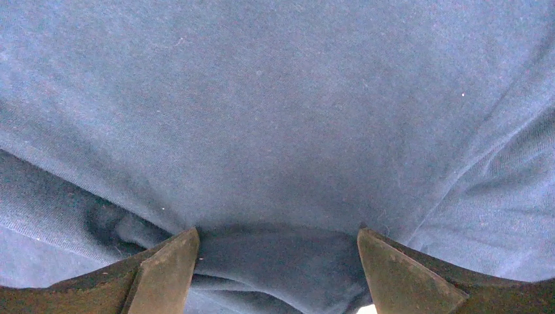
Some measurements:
From the viewpoint of this photo, the point at (421, 296) is 8.0 centimetres away.
By my estimate, the point at (538, 150) is 12.2 centimetres from the camera.
A string stretched from the point at (96, 116) to the point at (142, 223) would measure 5.3 centimetres.
